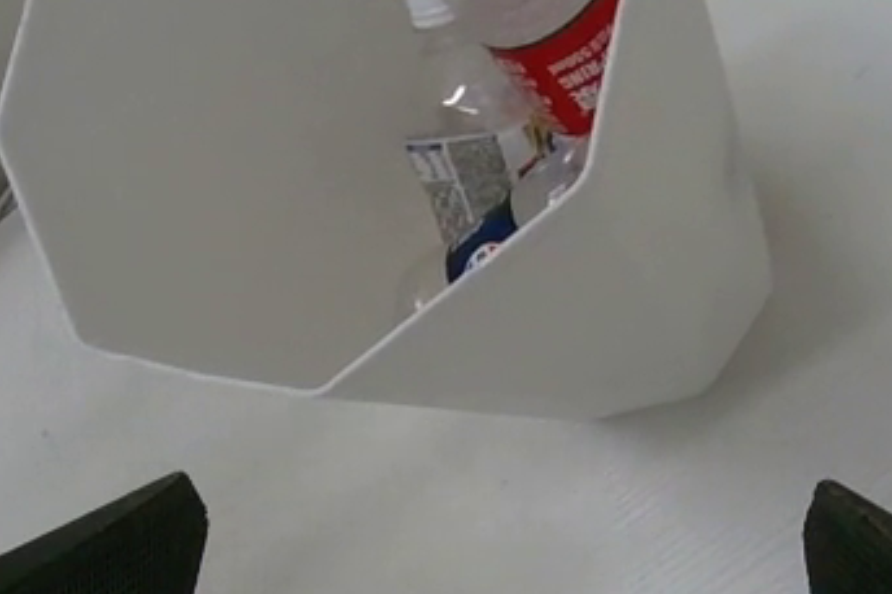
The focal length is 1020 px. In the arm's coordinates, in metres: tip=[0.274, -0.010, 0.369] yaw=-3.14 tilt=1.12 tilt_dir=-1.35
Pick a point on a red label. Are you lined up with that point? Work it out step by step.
Red label: pixel (561, 66)
Where the gripper would land, going straight down: (841, 556)
Gap right in the picture ~ -0.062 m
Gap up in the picture ~ 0.166 m
Picture right, in the arm's axes = (cos(yaw), sin(yaw)) = (cos(-3.14), sin(-3.14)) = (-1.000, -0.002)
Picture up, in the arm's axes = (-sin(yaw), cos(yaw)) = (0.002, -1.000)
Move = gap right * picture right + gap up * picture up = -0.062 * (-1.000, -0.002) + 0.166 * (0.002, -1.000) = (0.062, -0.166) m
Target = tip + move = (0.274, -0.010) + (0.062, -0.166) = (0.336, -0.176) m
Distance to move = sqrt(0.062**2 + (-0.166)**2) = 0.177 m
Lined up (within 0.02 m)? 0.177 >= 0.02, so no
